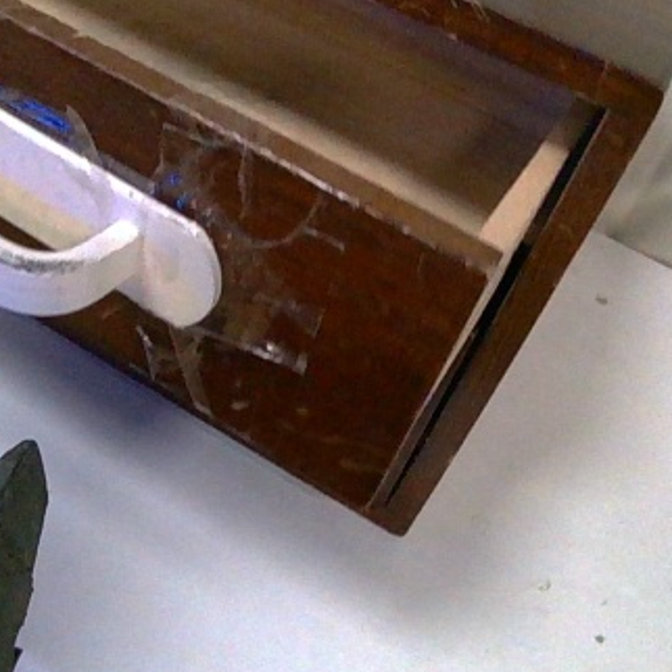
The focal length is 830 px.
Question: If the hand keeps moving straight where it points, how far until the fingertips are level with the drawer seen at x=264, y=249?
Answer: 8.3 centimetres

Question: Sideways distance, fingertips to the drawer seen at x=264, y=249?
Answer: 1.7 centimetres to the left

